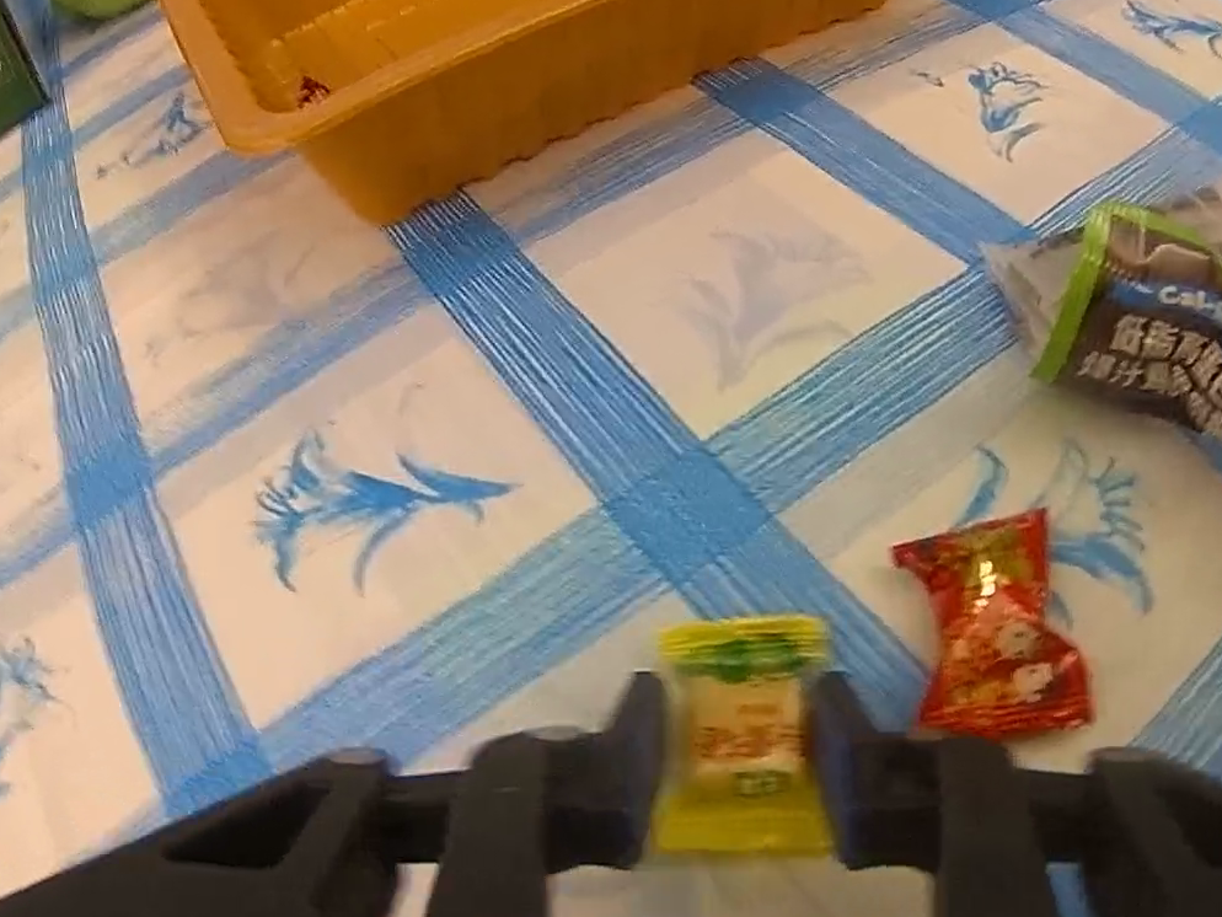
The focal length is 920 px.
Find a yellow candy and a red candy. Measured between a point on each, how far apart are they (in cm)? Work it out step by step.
Yellow candy: at (745, 740), depth ≈ 14.9 cm
Red candy: at (997, 641), depth ≈ 16.2 cm
Offset in the image plane ≈ 4.8 cm
Depth offset = 16.2 - 14.9 = 1.3 cm
Total distance = √(offset in the image plane² + depth offset²) = √(4.8² + 1.3²) = 5.0 cm
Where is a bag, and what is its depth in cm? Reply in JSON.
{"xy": [1200, 338], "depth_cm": 17.2}
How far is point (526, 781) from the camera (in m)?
0.087
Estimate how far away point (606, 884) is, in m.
0.154
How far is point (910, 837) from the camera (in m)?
0.092
